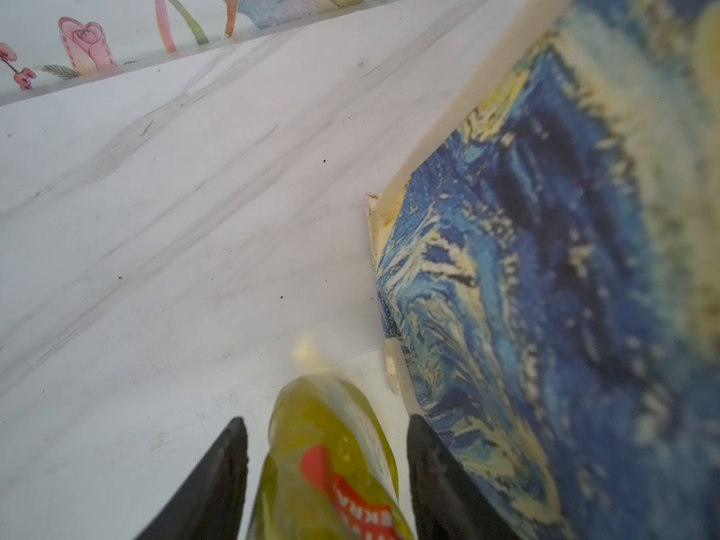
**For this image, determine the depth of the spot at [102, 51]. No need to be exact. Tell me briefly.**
About 31 cm from the camera.

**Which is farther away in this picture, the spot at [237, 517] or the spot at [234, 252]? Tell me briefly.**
The spot at [234, 252] is farther.

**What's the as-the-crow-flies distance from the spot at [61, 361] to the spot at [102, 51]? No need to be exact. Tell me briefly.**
I'd say 32 cm.

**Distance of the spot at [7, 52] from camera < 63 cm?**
yep

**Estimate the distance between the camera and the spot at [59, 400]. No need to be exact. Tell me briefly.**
I'd say 21 cm.

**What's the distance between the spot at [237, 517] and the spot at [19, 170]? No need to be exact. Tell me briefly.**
They're about 39 cm apart.

